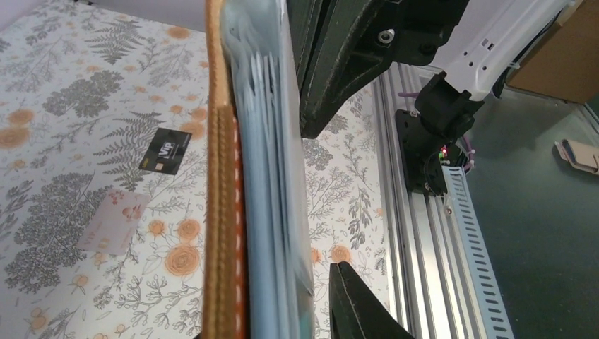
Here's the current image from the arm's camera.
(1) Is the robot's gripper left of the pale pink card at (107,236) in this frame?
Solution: No
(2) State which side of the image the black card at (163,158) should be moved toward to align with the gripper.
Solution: Right
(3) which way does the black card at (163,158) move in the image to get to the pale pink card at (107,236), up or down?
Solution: Down
